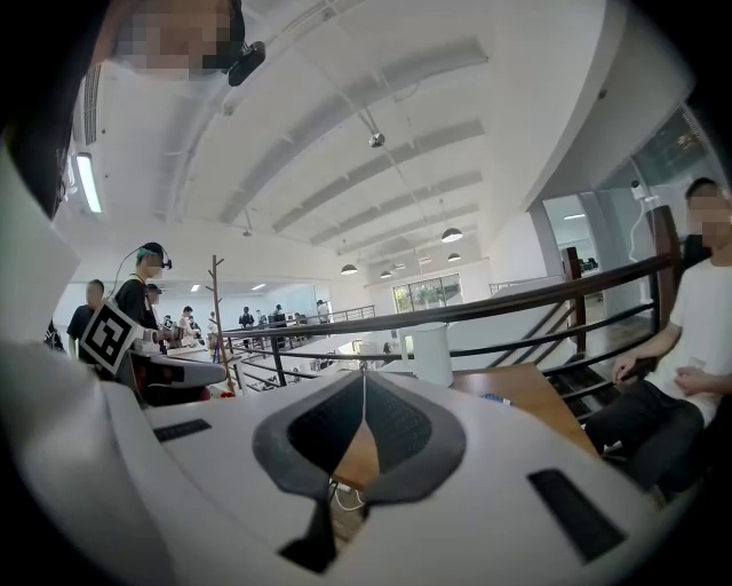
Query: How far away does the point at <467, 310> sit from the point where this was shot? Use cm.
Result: 74.5cm
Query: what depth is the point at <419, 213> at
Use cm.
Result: 521.0cm
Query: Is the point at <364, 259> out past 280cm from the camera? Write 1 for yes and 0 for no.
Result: 1
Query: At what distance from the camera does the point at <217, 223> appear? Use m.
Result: 3.375m
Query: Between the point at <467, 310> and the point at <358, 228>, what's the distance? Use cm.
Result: 538.4cm
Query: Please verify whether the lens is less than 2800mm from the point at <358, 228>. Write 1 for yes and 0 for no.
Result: 0
